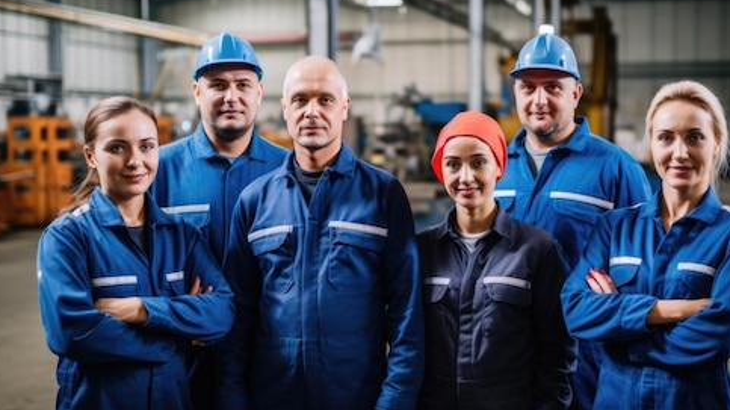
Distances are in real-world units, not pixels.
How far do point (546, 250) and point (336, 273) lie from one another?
0.63m

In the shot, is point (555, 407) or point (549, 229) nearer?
point (555, 407)

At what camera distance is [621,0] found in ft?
90.9

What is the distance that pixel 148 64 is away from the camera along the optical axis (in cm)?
2703

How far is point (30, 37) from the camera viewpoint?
74.2ft

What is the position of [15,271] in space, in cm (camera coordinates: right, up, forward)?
(-428, -82, 981)

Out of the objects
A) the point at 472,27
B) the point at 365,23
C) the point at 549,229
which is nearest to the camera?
the point at 549,229

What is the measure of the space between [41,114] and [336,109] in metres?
14.0

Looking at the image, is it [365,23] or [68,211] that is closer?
[68,211]

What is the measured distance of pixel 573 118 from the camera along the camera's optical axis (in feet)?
9.52

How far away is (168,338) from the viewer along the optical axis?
2.24 m

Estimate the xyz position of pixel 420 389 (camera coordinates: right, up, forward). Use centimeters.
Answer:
(17, -55, 234)

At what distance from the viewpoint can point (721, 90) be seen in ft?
88.5

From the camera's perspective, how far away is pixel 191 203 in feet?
8.99

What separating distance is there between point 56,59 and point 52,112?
861 centimetres

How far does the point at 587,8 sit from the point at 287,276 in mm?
26767

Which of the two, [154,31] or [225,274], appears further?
[154,31]

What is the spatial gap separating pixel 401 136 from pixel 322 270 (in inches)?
434

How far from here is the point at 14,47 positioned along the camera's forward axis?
22.1 m

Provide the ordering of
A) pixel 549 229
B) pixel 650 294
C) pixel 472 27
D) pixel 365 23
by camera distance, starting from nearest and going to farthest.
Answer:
pixel 650 294, pixel 549 229, pixel 472 27, pixel 365 23

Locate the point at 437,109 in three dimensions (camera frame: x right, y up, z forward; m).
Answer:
(1.20, 1.57, 13.00)

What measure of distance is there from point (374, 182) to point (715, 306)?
1.04m

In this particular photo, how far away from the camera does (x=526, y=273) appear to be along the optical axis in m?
2.29
